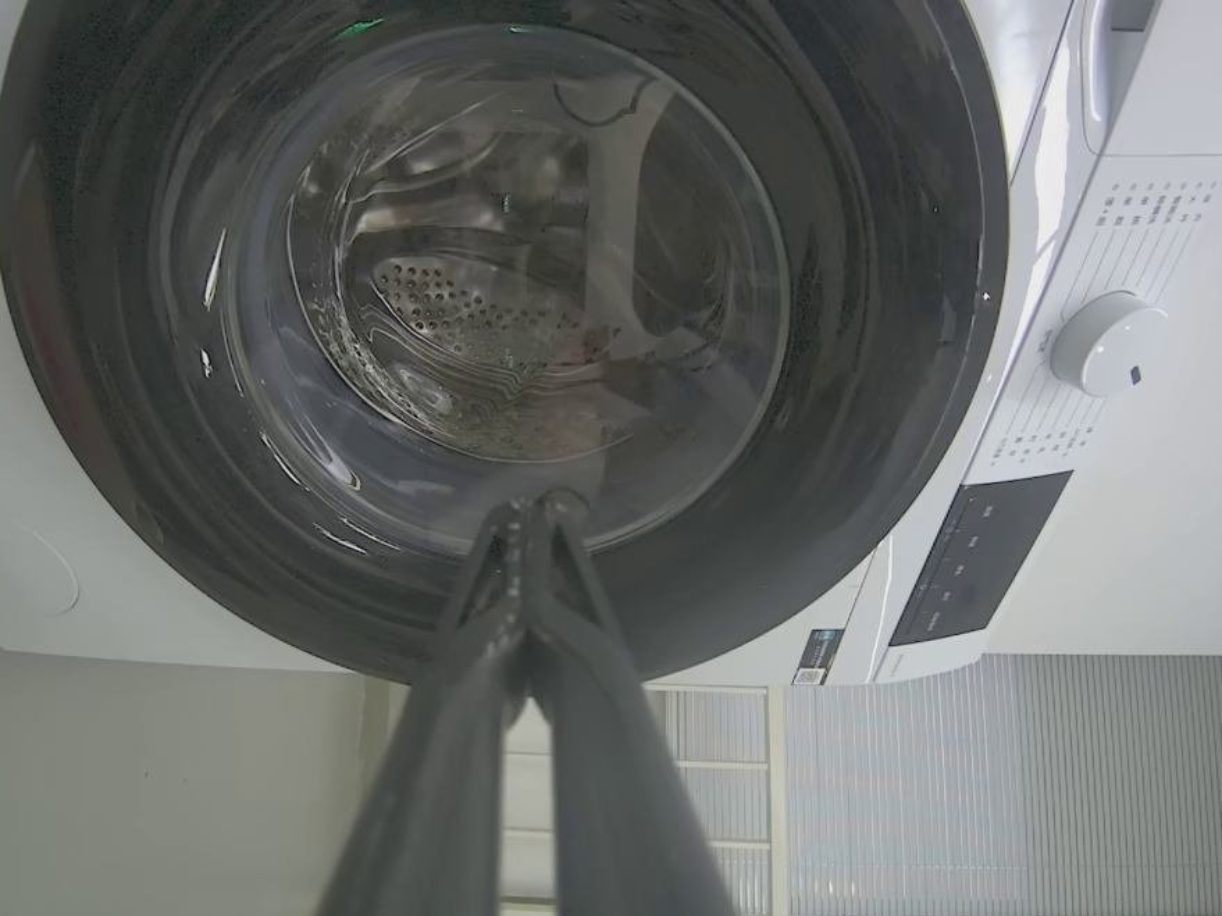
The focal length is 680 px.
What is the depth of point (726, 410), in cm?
39.8
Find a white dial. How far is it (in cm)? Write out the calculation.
Position in the image: (1110, 345)
Opposite edges: (1081, 391), (1130, 293)
Apparent size = √((1130 − 1081)² + (391 − 293)²) = 110 px
Real size ≈ 5.7 cm
Depth = focal length × real size ÷ apparent size = 680 × 5.7 ÷ 110 = 35.2 cm
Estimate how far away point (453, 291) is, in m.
0.414
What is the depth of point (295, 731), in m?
1.291
